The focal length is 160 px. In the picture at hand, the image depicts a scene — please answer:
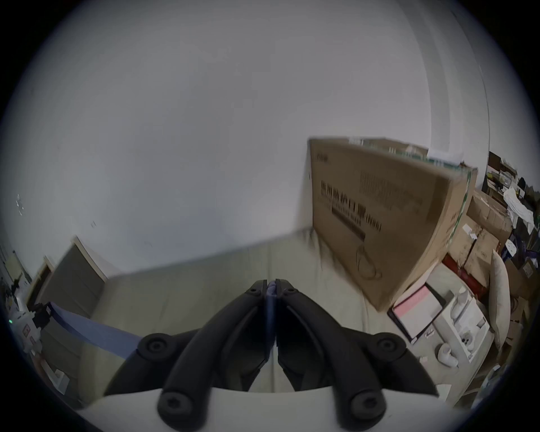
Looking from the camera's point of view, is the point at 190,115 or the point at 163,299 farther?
the point at 163,299

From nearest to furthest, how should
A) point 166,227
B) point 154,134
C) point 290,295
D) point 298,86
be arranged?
point 290,295, point 154,134, point 298,86, point 166,227

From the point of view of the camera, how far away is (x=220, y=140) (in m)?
0.577

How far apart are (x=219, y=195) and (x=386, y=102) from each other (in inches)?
42.83

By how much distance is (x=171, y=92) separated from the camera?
417 millimetres

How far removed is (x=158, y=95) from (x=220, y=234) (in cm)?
71.0

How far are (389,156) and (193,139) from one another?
0.661 metres

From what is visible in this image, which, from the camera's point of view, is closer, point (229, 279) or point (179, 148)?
point (179, 148)

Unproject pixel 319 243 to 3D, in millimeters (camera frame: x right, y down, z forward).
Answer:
(249, 138, 776)

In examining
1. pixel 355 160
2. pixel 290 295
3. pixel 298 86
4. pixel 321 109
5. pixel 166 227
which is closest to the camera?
pixel 290 295

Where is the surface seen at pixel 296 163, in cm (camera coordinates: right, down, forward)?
(12.5, -24.5, 71.0)

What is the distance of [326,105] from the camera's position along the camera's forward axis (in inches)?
23.18

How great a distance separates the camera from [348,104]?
1.973 feet

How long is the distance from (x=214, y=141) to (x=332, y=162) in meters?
0.470

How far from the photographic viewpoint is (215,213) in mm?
725

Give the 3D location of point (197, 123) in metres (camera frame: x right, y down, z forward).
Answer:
(-0.285, -0.364, 0.515)

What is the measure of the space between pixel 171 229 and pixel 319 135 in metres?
0.844

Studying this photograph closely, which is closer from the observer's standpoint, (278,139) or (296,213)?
(278,139)

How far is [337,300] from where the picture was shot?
0.495 metres

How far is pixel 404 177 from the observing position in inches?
10.55

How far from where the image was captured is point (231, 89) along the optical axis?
483mm

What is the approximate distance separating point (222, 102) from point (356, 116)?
0.649m

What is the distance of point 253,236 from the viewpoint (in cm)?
84.1
